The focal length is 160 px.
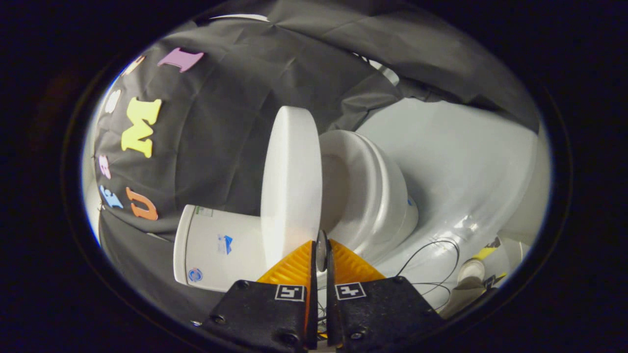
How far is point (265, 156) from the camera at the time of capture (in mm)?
989

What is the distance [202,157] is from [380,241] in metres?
1.017

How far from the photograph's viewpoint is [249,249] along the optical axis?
443 millimetres

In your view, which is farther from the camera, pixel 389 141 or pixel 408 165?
pixel 389 141

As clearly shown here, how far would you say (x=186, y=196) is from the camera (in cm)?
81.5

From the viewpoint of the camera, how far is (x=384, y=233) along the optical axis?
0.217 meters

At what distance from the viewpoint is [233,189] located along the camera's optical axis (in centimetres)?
100.2

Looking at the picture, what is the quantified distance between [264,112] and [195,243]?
84.9 centimetres

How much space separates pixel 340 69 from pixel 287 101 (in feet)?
1.293

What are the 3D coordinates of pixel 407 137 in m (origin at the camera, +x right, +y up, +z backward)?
(0.402, 0.218, -0.610)

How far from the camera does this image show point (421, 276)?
34.8 centimetres

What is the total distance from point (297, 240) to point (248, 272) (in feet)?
1.312

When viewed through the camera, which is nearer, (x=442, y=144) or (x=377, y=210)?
(x=377, y=210)

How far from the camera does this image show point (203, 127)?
26.95 inches

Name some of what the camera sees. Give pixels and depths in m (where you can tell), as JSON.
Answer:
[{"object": "white floor", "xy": [466, 162]}, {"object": "white tank", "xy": [215, 247], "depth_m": 0.376}, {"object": "white toilet lid", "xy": [289, 181]}]

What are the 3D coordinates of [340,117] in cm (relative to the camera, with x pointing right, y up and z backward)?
(14.9, 47.3, -97.7)

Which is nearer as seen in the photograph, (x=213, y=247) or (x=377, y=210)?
(x=377, y=210)

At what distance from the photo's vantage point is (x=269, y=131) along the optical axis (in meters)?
0.908
